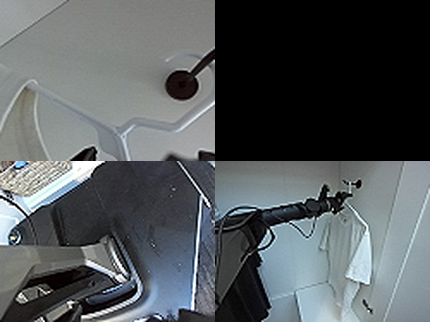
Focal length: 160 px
<question>Figure out whether the surface at column 123, row 42 or the black hook seen at column 183, row 84 is nearer the camera.</question>
<answer>the black hook seen at column 183, row 84</answer>
<question>How far from the camera would you say the surface at column 147, row 46 is?</question>
<answer>260 mm</answer>
<question>how far is the surface at column 123, row 42 from the black hook seen at column 183, row 84 in real life</question>
<answer>114 mm</answer>
<question>distance camera the surface at column 158, row 69</question>
<answer>248 mm</answer>
<question>How far back from the lens is the surface at column 150, row 64?</question>
<answer>251 mm</answer>
<question>Give me the depth of the surface at column 102, row 69.</question>
<answer>257 mm</answer>
